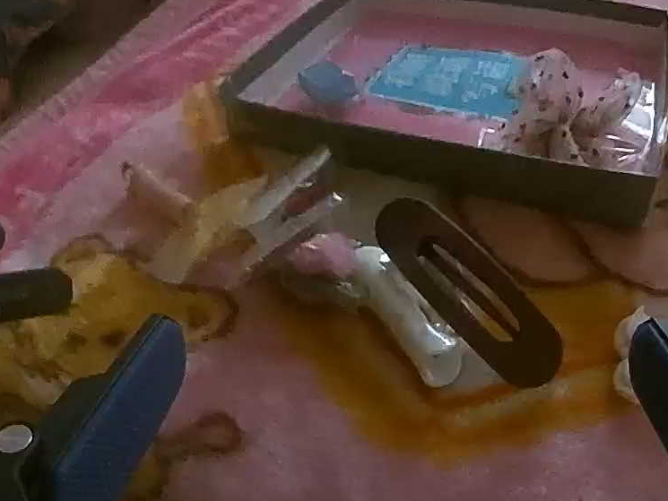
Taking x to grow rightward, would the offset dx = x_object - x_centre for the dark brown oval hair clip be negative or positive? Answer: positive
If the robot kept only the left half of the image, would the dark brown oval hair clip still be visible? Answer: no
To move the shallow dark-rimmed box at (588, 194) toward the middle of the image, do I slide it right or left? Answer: left
